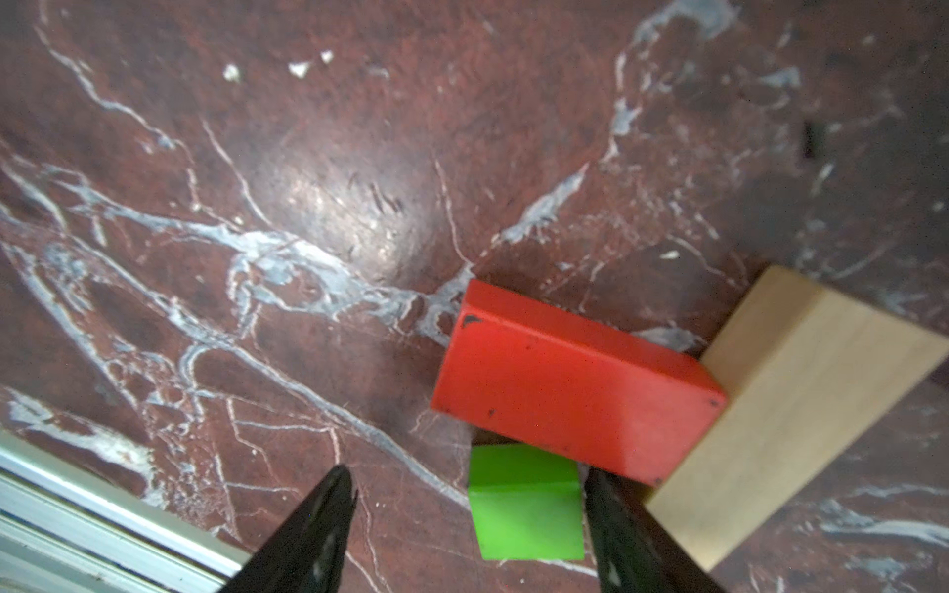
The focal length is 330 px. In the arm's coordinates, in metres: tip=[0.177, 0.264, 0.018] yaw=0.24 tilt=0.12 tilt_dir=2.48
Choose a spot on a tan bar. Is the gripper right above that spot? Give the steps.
Tan bar: at (801, 401)
Where the gripper would land: (469, 481)
Error right in the picture ≈ 0.071 m
Error up in the picture ≈ 0.036 m
Picture right, in the arm's axes = (cos(yaw), sin(yaw)) = (cos(0.24), sin(0.24)) = (0.971, 0.238)
Picture up, in the arm's axes = (-sin(yaw), cos(yaw)) = (-0.238, 0.971)
Move = error right × picture right + error up × picture up = 0.071 × (0.971, 0.238) + 0.036 × (-0.238, 0.971) = (0.060, 0.052) m
New position = tip + move = (0.177, 0.264) + (0.060, 0.052) = (0.237, 0.316) m
Length of the move = √(0.060² + 0.052²) = 0.079 m
Lined up (within 0.02 m)? 0.079 ≥ 0.02, so no
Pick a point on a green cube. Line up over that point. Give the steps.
Green cube: at (524, 503)
Where the gripper would land: (469, 481)
Error right in the picture ≈ 0.016 m
Error up in the picture ≈ -0.004 m
Picture right, in the arm's axes = (cos(yaw), sin(yaw)) = (cos(0.24), sin(0.24)) = (0.971, 0.238)
Picture up, in the arm's axes = (-sin(yaw), cos(yaw)) = (-0.238, 0.971)
Move = error right × picture right + error up × picture up = 0.016 × (0.971, 0.238) + (-0.004) × (-0.238, 0.971) = (0.016, 0.000) m
New position = tip + move = (0.177, 0.264) + (0.016, 0.000) = (0.193, 0.264) m
Length of the move = √(0.016² + 0.000²) = 0.016 m
Lined up before moving (within 0.02 m)? 0.016 < 0.02, so yes
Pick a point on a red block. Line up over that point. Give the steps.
Red block: at (570, 379)
Where the gripper would land: (469, 481)
Error right in the picture ≈ 0.022 m
Error up in the picture ≈ 0.037 m
Picture right, in the arm's axes = (cos(yaw), sin(yaw)) = (cos(0.24), sin(0.24)) = (0.971, 0.238)
Picture up, in the arm's axes = (-sin(yaw), cos(yaw)) = (-0.238, 0.971)
Move = error right × picture right + error up × picture up = 0.022 × (0.971, 0.238) + 0.037 × (-0.238, 0.971) = (0.013, 0.041) m
New position = tip + move = (0.177, 0.264) + (0.013, 0.041) = (0.190, 0.305) m
Length of the move = √(0.013² + 0.041²) = 0.043 m
Lined up before moving (within 0.02 m)? 0.043 ≥ 0.02, so no
